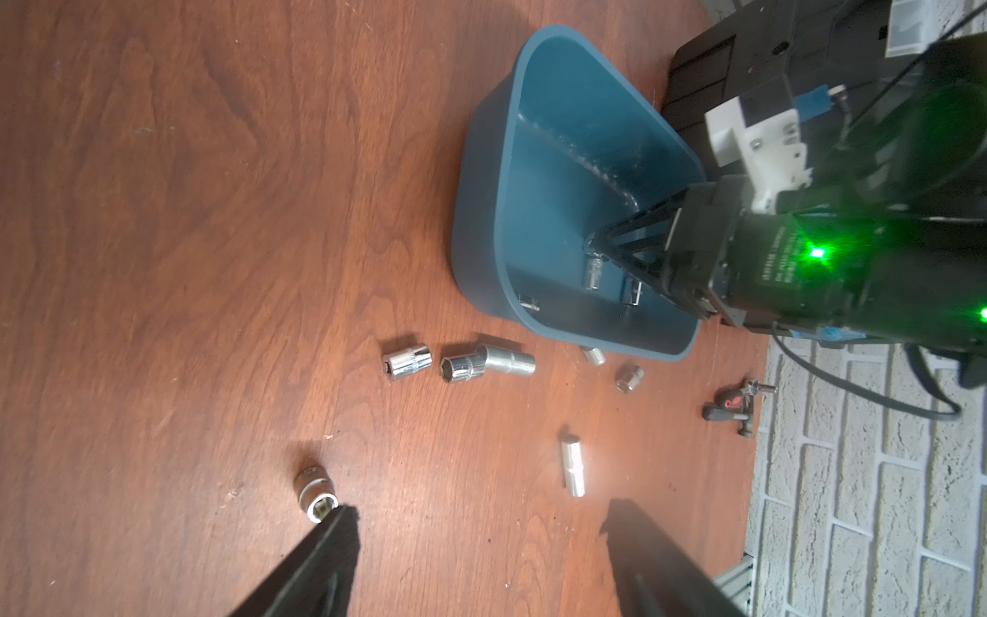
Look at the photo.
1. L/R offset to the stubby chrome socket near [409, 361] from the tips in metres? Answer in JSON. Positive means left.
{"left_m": 0.045}
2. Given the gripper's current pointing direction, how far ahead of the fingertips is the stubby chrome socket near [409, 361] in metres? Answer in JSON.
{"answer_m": 0.104}
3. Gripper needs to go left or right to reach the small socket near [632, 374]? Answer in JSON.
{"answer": "right"}
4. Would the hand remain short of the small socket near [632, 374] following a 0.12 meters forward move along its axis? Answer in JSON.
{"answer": true}
